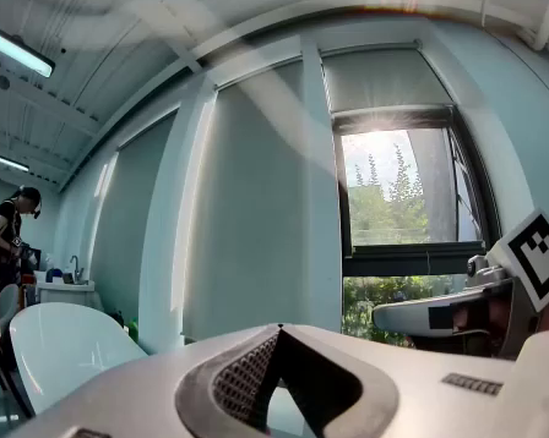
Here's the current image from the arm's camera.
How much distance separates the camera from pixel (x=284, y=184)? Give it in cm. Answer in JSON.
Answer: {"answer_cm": 91.4}
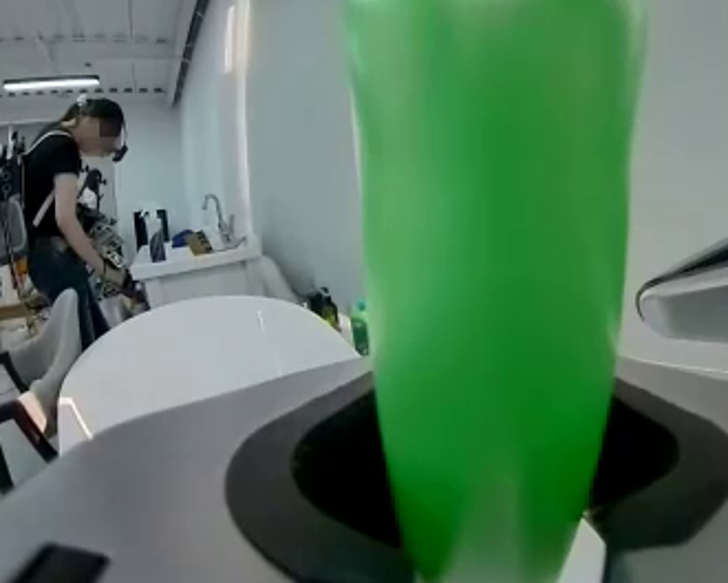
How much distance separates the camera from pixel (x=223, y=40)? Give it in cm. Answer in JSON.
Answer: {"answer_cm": 184.2}
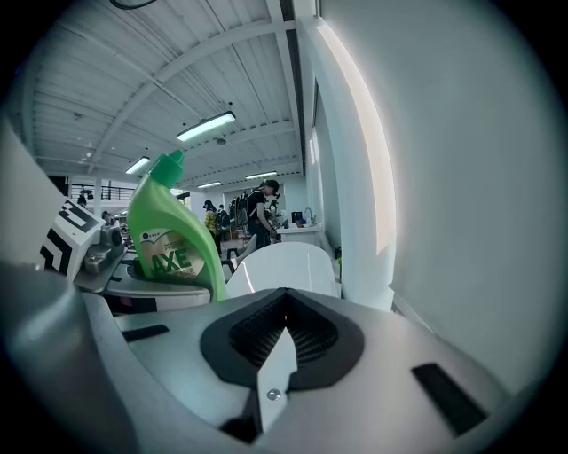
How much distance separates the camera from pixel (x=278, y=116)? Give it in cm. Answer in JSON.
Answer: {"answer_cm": 221.0}
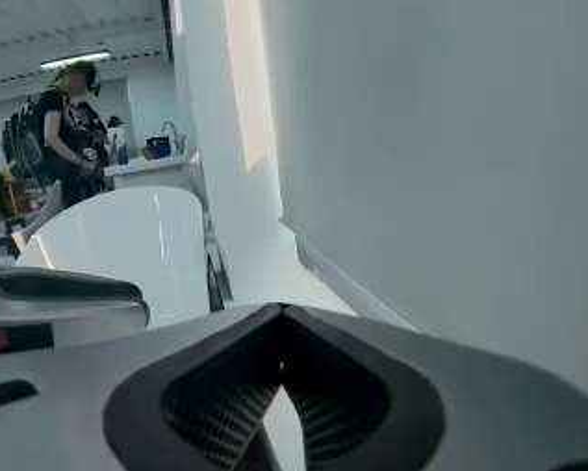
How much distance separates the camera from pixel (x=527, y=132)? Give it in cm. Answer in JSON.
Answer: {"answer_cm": 15.8}
